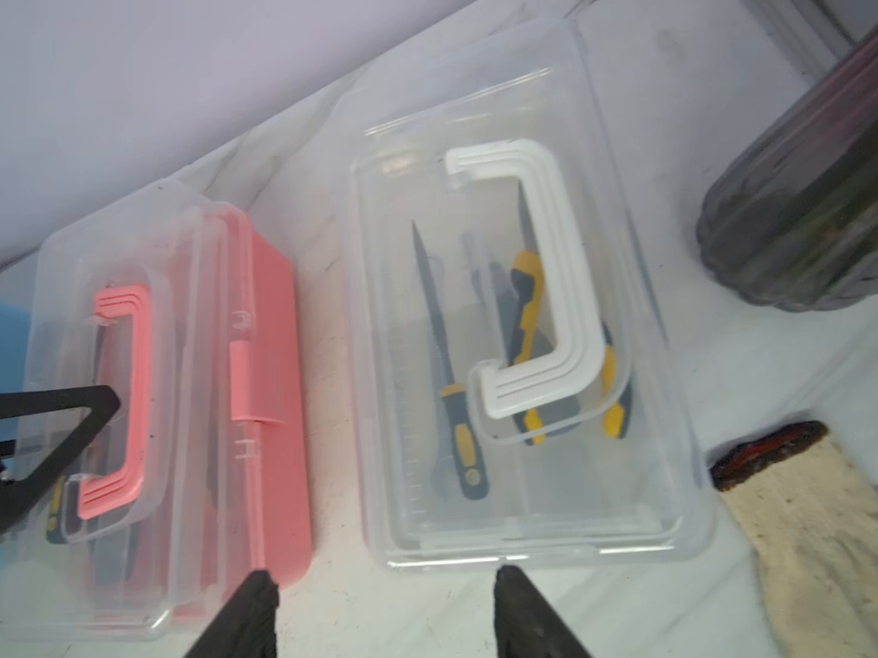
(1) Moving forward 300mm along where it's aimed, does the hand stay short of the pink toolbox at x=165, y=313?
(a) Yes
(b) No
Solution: b
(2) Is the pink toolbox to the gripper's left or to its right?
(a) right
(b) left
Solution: b
